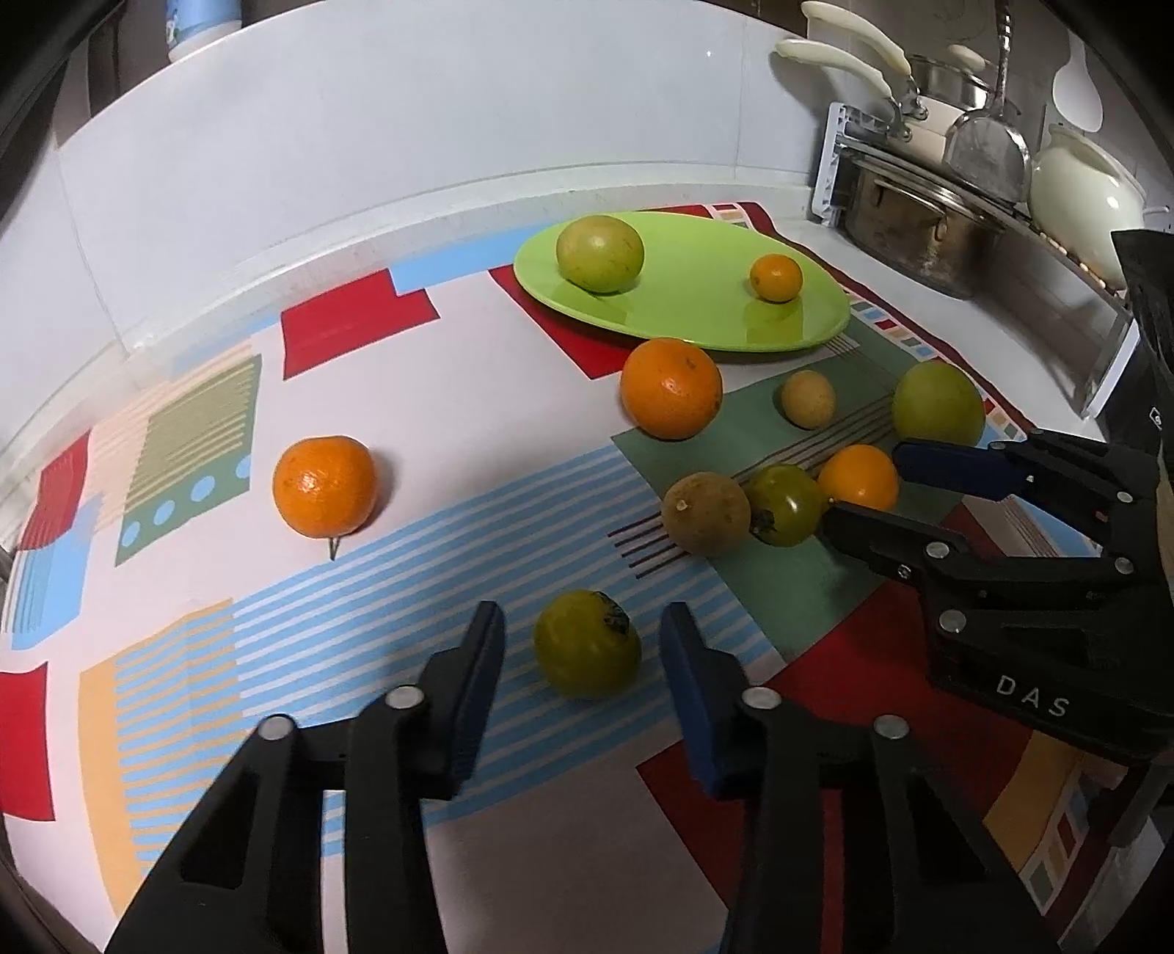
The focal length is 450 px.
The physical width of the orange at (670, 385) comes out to 39mm.
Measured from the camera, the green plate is 258mm away.
